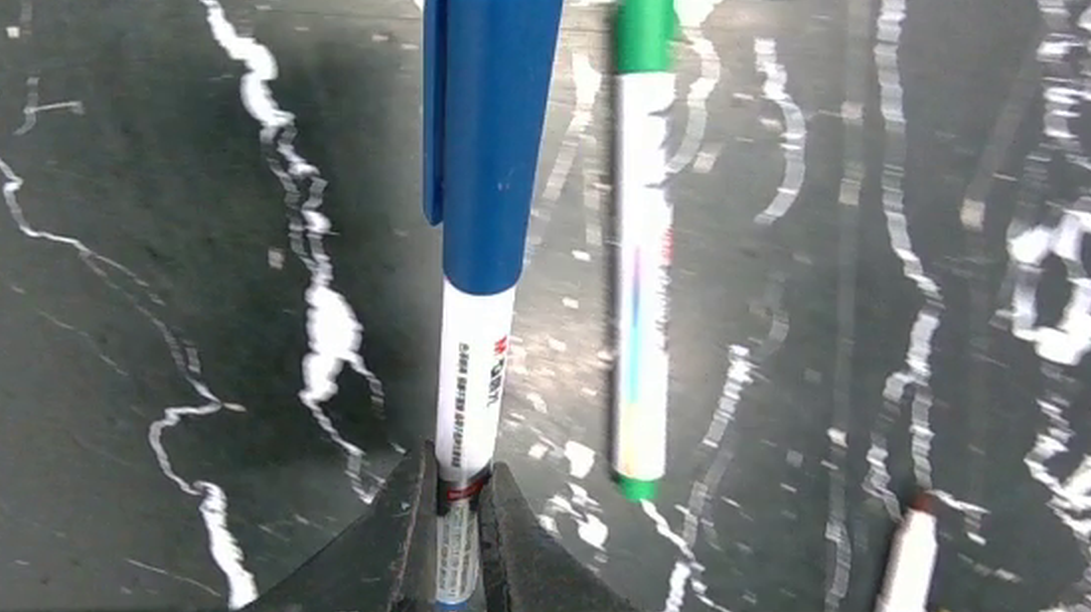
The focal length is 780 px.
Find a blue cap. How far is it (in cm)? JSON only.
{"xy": [493, 12], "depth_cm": 7.7}
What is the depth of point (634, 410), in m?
0.18
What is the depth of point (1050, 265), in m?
0.20
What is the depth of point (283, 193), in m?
0.17
